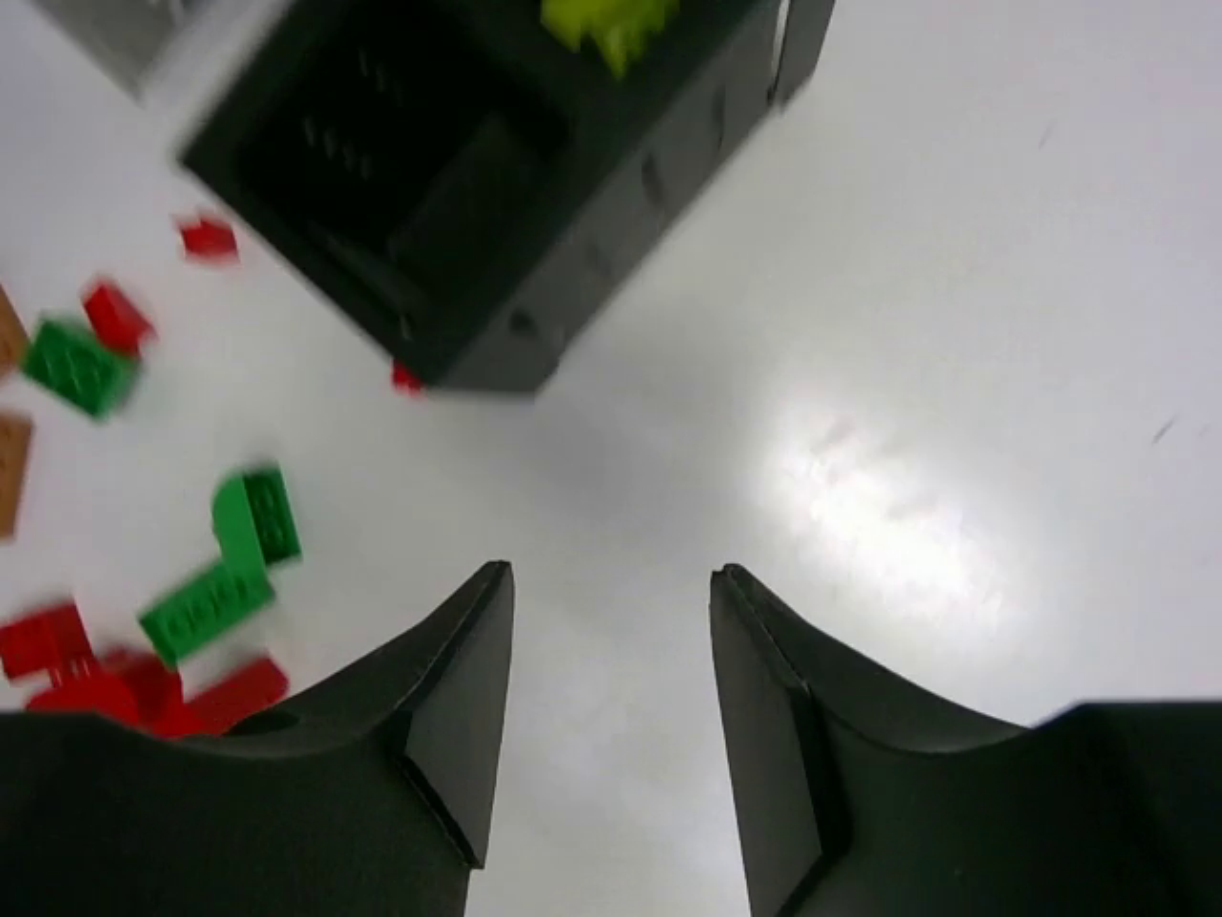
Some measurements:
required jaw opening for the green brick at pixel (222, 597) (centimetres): 2.9
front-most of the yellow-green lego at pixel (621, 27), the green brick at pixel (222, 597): yellow-green lego
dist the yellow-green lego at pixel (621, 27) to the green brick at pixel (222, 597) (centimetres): 30.9
